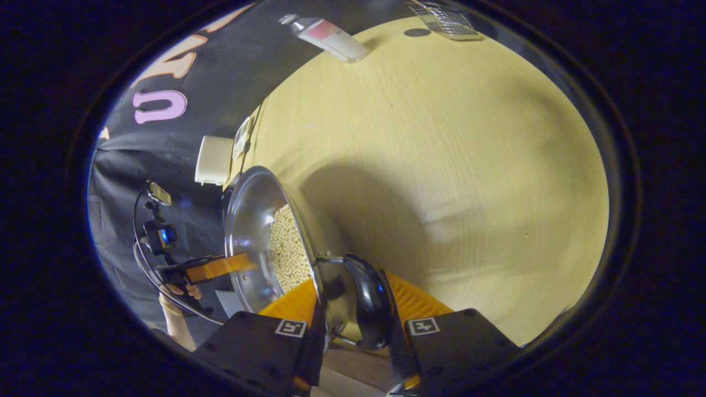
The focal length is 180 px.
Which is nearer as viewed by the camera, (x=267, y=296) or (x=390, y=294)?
(x=390, y=294)

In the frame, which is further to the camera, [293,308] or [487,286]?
[487,286]

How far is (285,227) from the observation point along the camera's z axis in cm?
24.6

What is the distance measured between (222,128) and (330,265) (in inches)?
28.99

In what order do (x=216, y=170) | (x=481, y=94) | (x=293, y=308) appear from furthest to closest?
(x=216, y=170)
(x=481, y=94)
(x=293, y=308)

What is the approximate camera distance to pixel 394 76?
0.161 meters

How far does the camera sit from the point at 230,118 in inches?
17.84

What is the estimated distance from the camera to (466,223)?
0.124m

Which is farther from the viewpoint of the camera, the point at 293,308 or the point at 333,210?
the point at 333,210

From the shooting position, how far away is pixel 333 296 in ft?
0.335

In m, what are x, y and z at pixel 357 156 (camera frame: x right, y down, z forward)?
(0.003, -0.059, 0.193)

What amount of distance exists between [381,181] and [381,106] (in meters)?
0.101

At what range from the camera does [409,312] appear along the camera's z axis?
2.85 inches

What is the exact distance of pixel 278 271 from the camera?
0.840 feet

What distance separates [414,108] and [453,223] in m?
0.133

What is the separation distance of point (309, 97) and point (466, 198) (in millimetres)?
301

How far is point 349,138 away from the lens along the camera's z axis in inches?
7.88

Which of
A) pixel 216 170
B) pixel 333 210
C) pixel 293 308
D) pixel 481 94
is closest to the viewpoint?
pixel 293 308

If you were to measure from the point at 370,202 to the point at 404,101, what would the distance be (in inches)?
5.22

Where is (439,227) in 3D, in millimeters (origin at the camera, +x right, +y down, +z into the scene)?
(74, 24, 139)

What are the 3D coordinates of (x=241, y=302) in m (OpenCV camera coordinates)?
(-0.196, 0.198, 0.214)

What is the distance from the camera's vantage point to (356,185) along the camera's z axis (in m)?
0.193

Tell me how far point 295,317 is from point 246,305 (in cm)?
25.5
